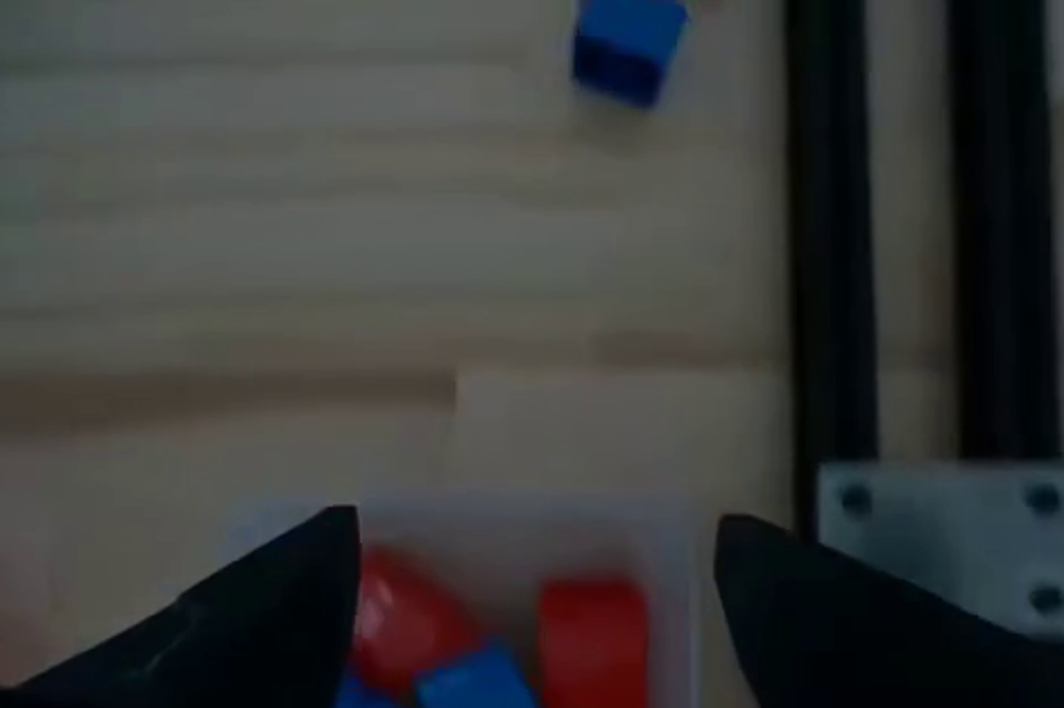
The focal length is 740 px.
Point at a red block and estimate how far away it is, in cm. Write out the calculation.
Location: (589, 609)
Endpoints: (544, 679), (646, 679)
Apparent size = 646 - 544 = 102 px
Physical size ~ 3.1 cm
Depth = focal length * physical size / apparent size = 740 * 3.1 / 102 = 22.5 cm
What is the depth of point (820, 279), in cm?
24.4
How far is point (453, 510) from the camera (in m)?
0.260
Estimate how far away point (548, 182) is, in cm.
26.3
